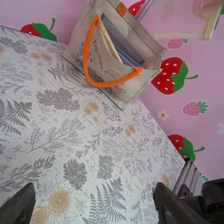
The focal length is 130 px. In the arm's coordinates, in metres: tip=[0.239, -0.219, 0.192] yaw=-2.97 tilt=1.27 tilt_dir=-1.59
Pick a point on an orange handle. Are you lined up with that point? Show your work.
Orange handle: at (86, 58)
Going straight down, the gripper lands at: (42, 216)
Error right in the image: about 0.008 m
Error up in the image: about 0.369 m
Image right, in the arm's axes = (cos(yaw), sin(yaw)) = (cos(-2.97), sin(-2.97)) = (-0.985, -0.171)
Image up, in the arm's axes = (-sin(yaw), cos(yaw)) = (0.171, -0.985)
Move = error right * image right + error up * image up = 0.008 * (-0.985, -0.171) + 0.369 * (0.171, -0.985) = (0.055, -0.365) m
Target = tip + move = (0.239, -0.219) + (0.055, -0.365) = (0.294, -0.584) m
Distance to move = sqrt(0.055^2 + (-0.365)^2) = 0.369 m
Lined up (within 0.02 m)? 0.369 >= 0.02, so no
